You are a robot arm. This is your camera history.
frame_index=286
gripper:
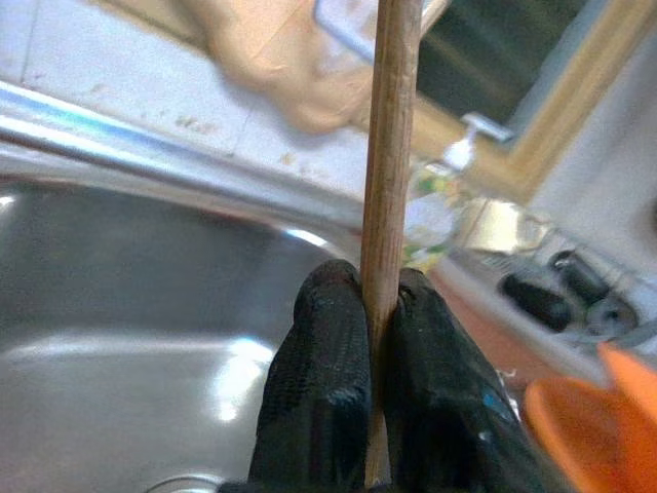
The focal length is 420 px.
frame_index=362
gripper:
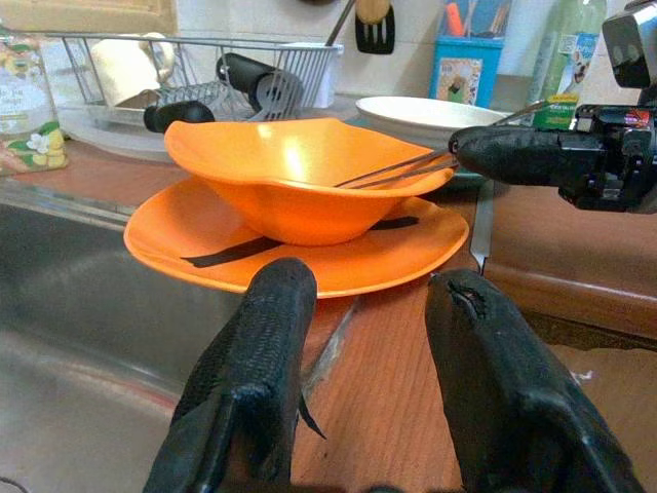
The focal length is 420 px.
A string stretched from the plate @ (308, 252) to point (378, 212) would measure five centimetres.
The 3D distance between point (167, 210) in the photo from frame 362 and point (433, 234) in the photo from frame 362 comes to eighteen centimetres.
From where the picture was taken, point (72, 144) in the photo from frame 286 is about thirty-two centimetres away.
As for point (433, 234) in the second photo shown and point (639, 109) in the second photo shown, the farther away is point (433, 234) in the second photo shown.
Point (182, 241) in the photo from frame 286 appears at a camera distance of thirty-five centimetres.
